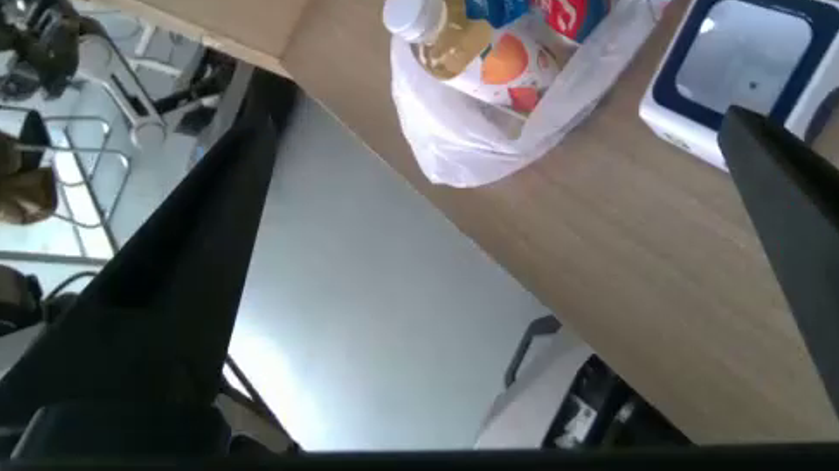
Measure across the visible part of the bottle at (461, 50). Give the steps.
Physical size ~ 5.0 cm
Endpoints: (442, 80), (481, 21)
Size in pixels = sqrt((481 - 442)**2 + (80 - 21)**2) = 71 px
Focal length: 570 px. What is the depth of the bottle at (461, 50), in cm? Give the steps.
Depth = focal length * physical size / size in pixels = 570 * 5.0 / 71 = 40.1 cm
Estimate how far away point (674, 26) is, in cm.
43.7
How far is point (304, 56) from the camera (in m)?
0.758
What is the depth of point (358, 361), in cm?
155.3
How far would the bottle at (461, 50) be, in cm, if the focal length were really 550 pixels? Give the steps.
Depth = focal length * physical size / size in pixels = 550 * 5.0 / 71 = 38.7 cm
